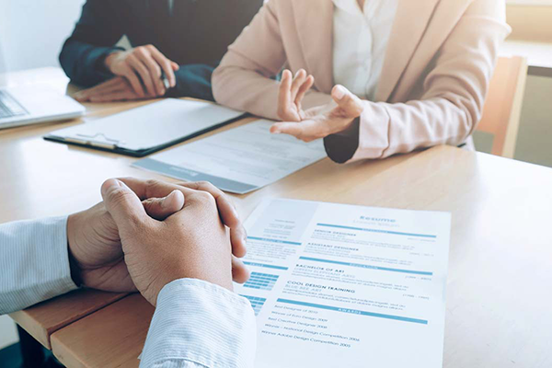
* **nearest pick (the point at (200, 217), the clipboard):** The point at (200, 217).
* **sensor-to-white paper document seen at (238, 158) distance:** 111.9 cm.
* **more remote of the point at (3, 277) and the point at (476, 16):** The point at (476, 16).
